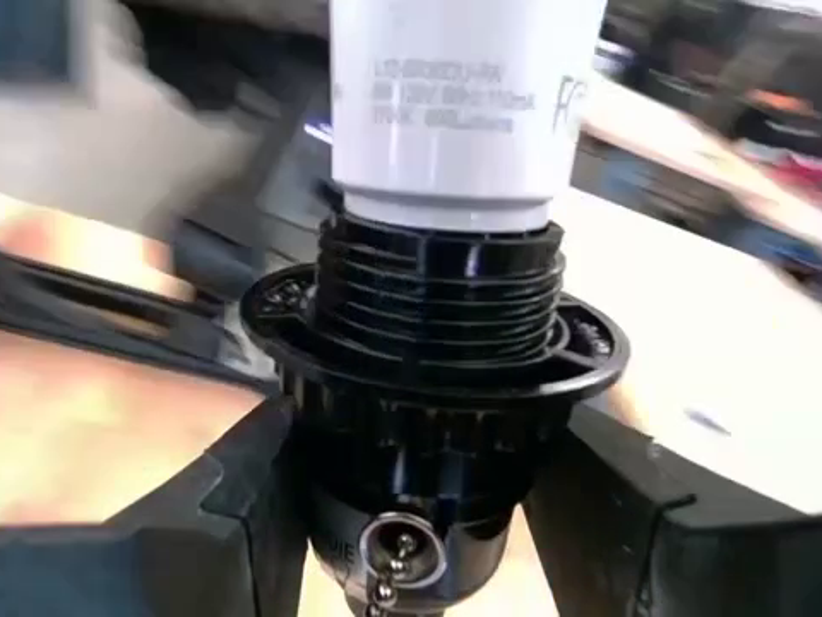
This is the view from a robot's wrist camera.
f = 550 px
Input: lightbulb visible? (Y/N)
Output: Y.
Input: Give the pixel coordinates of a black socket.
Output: x=428, y=367
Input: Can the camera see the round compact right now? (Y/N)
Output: N.
